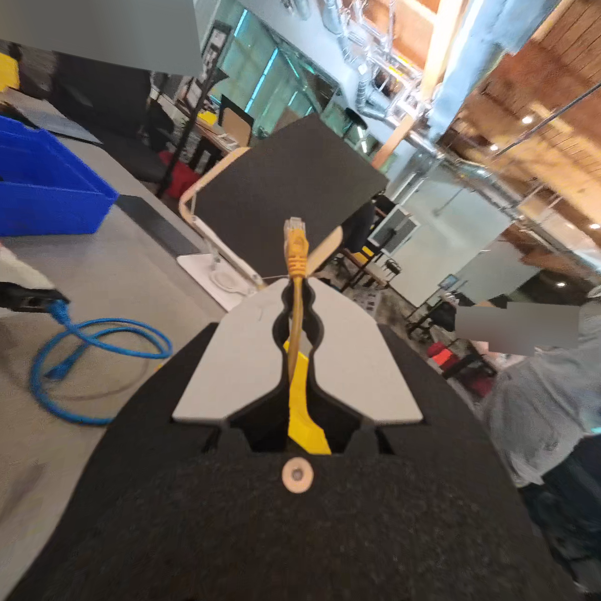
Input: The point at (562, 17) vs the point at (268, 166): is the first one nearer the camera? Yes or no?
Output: no
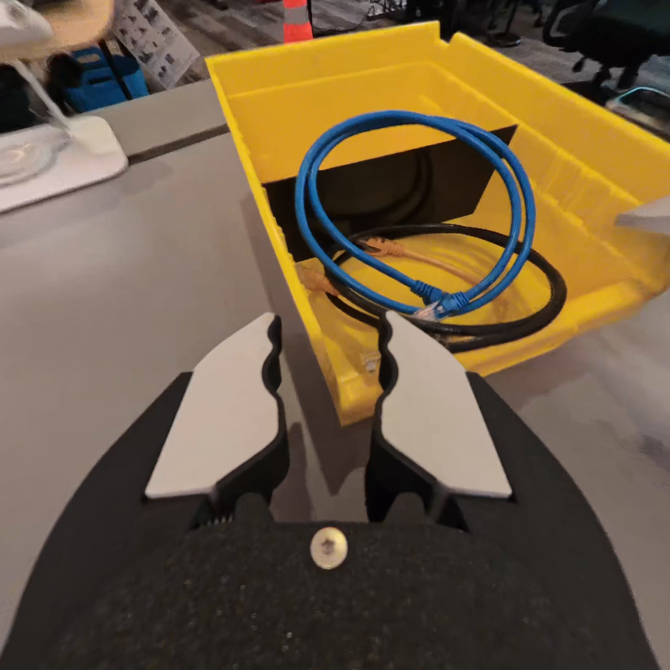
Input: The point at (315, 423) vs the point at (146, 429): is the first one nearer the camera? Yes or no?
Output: no
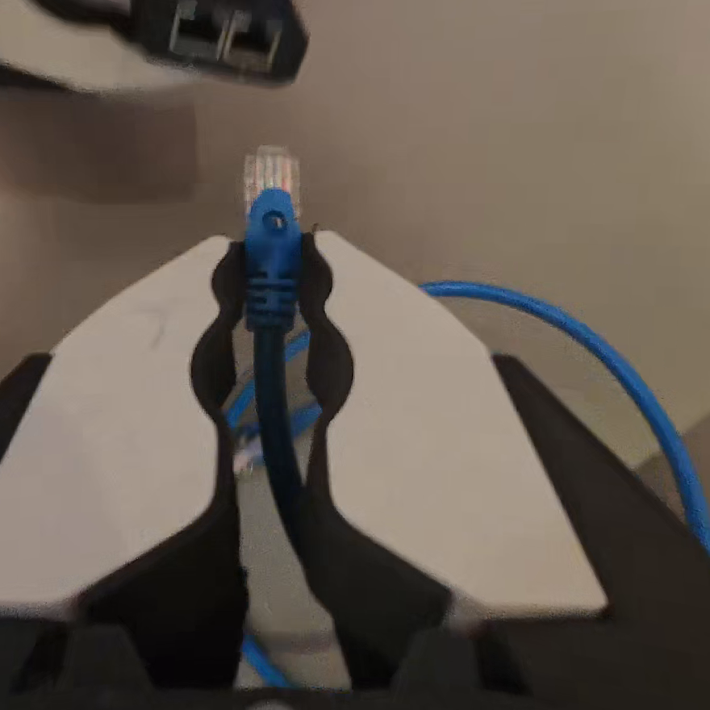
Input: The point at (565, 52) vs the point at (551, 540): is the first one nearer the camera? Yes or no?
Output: no
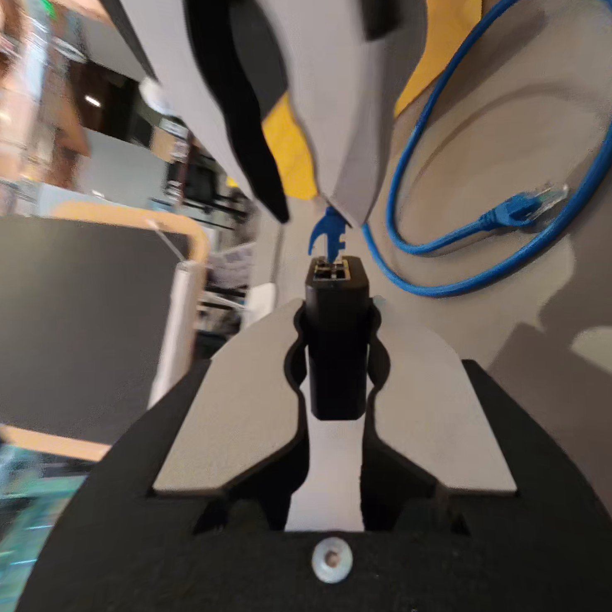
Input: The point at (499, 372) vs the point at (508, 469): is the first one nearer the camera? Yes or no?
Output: no
